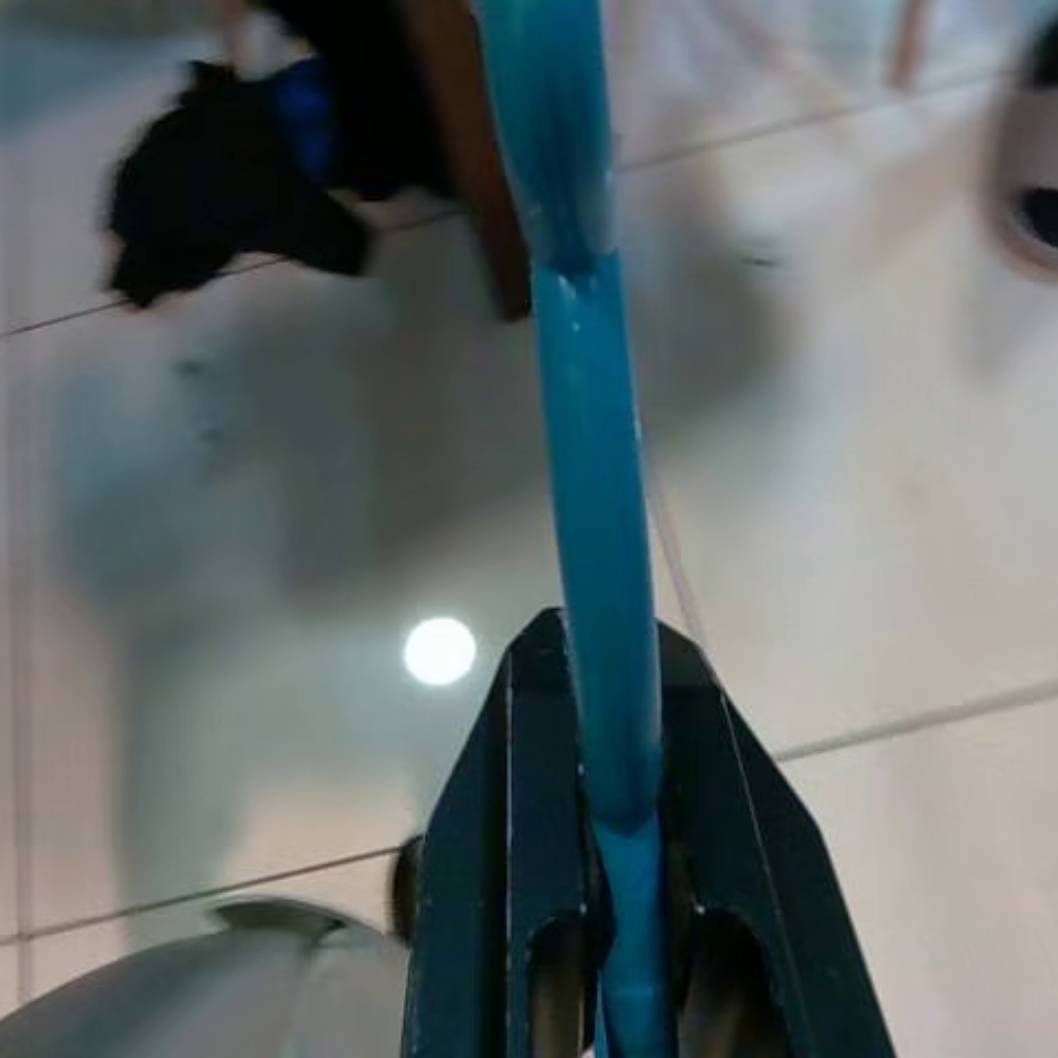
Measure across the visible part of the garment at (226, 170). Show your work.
True size ≈ 20.8 cm
Edge pixels: (211, 65), (239, 253)
Size in pixels = √((239 − 211)² + (253 − 65)²) = 190 px
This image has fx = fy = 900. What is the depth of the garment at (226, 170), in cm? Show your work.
Distance from the camera = focal length × true size / size in pixels = 900 × 20.8 / 190 = 98.5 cm
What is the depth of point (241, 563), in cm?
83.6
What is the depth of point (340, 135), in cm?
85.8
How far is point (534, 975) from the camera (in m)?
0.064
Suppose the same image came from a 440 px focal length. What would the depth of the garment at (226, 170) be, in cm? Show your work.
Distance from the camera = focal length × true size / size in pixels = 440 × 20.8 / 190 = 48.2 cm
